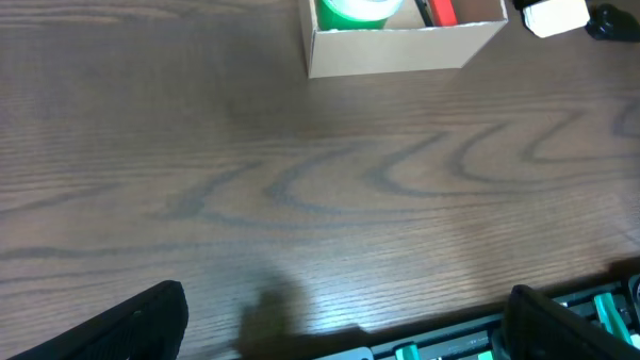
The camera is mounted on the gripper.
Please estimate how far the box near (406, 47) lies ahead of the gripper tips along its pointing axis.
302 mm.

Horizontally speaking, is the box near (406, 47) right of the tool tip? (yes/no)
Yes.

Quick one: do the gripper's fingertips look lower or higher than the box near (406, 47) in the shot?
Lower.

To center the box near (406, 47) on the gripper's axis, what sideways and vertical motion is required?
Right 63 mm, up 38 mm.

